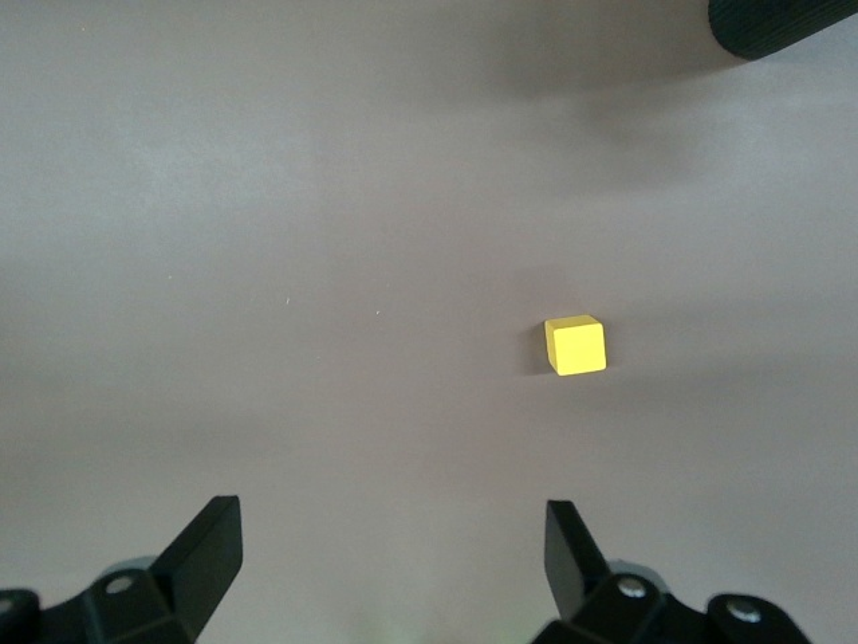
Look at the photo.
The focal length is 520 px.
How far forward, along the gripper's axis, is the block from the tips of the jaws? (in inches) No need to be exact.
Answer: 14
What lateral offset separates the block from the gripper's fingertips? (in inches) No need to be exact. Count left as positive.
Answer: -6
